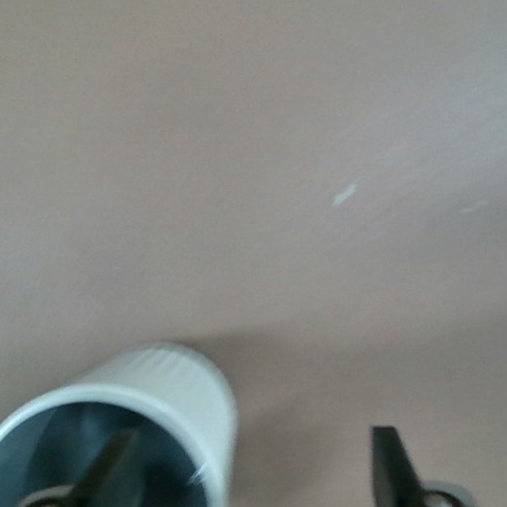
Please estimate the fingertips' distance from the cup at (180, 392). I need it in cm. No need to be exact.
5 cm
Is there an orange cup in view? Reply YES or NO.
NO
